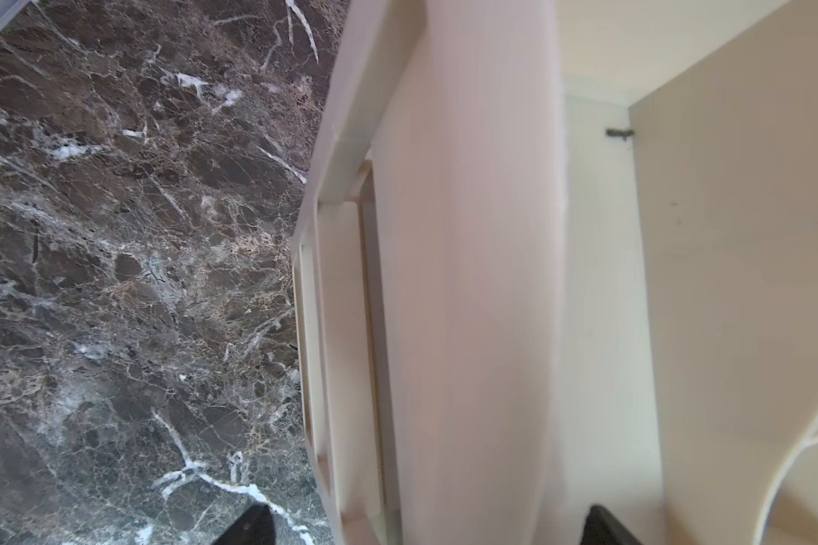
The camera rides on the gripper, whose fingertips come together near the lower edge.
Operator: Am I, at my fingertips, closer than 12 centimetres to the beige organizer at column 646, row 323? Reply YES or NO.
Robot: YES
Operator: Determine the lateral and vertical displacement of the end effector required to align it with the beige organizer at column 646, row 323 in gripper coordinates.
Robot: 7.0 centimetres to the right; 3.2 centimetres up
